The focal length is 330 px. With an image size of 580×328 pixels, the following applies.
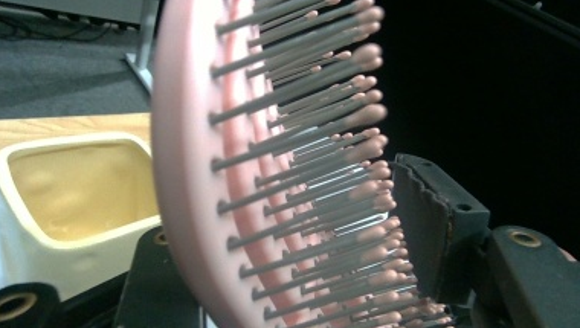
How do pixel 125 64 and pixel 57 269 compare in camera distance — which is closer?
pixel 57 269

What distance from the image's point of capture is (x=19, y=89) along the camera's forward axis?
4.220 ft

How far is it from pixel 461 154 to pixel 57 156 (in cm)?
98.7

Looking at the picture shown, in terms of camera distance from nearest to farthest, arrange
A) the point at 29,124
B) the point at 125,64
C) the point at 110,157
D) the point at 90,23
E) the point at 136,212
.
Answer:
the point at 110,157
the point at 136,212
the point at 29,124
the point at 125,64
the point at 90,23

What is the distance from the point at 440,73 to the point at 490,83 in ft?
0.481

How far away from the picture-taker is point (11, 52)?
1.430m

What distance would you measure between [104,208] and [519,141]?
0.946 metres

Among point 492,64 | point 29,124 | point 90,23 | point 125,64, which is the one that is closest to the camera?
point 29,124

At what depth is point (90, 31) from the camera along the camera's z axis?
1.850 m

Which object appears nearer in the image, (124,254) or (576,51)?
(124,254)

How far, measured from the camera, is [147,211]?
9.68 inches

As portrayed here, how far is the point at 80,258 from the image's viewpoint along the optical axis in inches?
6.27

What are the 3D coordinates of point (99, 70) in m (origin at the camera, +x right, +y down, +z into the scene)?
(-0.909, -0.446, 1.597)

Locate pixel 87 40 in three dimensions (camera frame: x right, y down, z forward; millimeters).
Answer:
(-1068, -653, 1764)

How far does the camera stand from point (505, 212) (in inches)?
34.37

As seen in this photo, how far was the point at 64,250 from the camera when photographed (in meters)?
0.153

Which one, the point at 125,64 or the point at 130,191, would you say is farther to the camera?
the point at 125,64

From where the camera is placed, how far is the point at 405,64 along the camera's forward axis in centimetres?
107.3

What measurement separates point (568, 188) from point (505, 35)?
0.414 m

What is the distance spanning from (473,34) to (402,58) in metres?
0.221

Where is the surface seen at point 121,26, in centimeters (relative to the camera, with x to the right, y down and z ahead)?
(-99.9, -81.4, 197.9)

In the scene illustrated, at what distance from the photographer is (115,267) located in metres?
0.179
